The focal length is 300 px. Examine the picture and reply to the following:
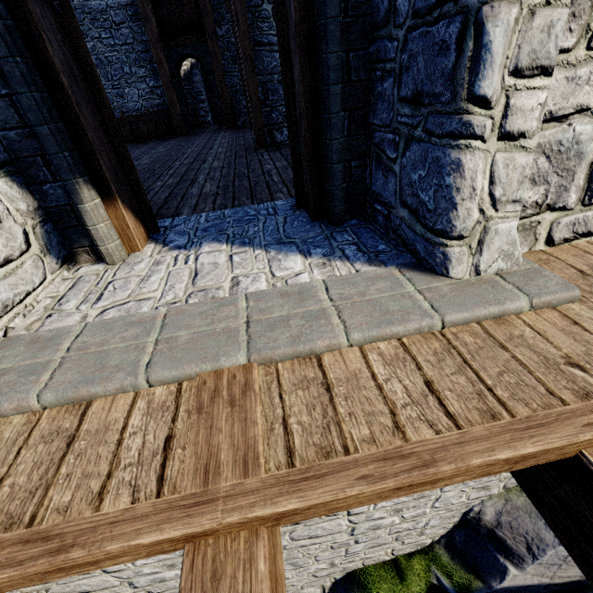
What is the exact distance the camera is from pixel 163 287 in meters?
2.23

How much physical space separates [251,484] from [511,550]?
6.50 meters

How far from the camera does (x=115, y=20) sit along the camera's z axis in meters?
10.7

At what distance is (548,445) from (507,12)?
5.61 feet

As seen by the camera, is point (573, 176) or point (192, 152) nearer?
point (573, 176)

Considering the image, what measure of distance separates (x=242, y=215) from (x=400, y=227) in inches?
72.6

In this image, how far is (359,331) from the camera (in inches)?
62.9

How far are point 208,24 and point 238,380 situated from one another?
47.5ft

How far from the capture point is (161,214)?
3787mm

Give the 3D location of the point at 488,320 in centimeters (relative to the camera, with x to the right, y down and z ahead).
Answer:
(108, 13, 166)

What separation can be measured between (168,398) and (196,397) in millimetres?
169

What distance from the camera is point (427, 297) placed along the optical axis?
1762mm

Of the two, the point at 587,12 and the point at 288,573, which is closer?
the point at 587,12

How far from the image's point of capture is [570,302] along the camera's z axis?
169cm

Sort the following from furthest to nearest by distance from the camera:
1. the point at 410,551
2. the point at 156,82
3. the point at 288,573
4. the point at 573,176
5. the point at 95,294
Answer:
the point at 156,82
the point at 410,551
the point at 288,573
the point at 95,294
the point at 573,176

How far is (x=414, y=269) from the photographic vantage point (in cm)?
203

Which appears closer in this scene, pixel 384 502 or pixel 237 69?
pixel 384 502

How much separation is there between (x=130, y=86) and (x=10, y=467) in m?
14.9

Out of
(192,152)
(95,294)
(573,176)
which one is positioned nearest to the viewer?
(573,176)

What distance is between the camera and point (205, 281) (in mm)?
2240

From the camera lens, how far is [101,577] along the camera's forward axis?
167 inches

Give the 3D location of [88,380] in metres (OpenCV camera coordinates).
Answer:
(-1.07, 0.43, 1.52)

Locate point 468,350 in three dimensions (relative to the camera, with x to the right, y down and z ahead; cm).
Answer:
(87, 27, 150)
